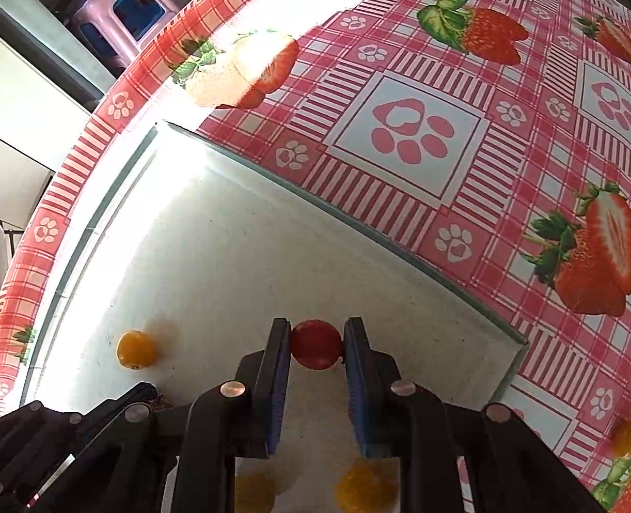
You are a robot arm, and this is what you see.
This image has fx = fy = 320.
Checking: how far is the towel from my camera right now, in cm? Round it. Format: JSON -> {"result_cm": null}
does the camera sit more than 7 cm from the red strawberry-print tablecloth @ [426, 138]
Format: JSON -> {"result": true}
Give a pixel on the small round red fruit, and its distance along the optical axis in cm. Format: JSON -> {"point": [316, 344], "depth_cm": 12}
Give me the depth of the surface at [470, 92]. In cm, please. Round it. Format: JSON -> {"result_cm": 16}
